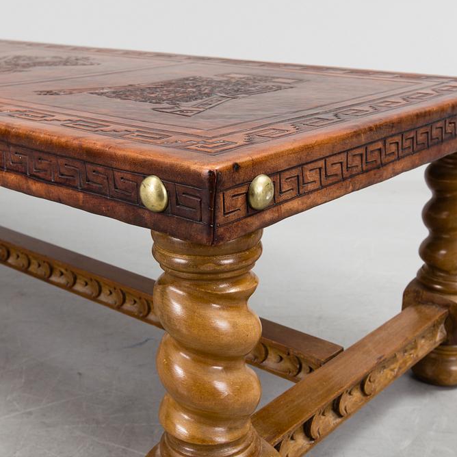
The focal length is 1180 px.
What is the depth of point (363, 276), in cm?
223.6
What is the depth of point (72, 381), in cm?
178.5
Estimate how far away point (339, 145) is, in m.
1.279
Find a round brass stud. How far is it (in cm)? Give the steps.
Location: (153, 193)
Opposite edges: (148, 176), (159, 212)
Size in the image = √((159 − 148)² + (212 − 176)²) = 38 px
Actual size ≈ 3.8 cm
Depth = focal length × actual size / size in the image = 1180 × 3.8 / 38 = 118.0 cm
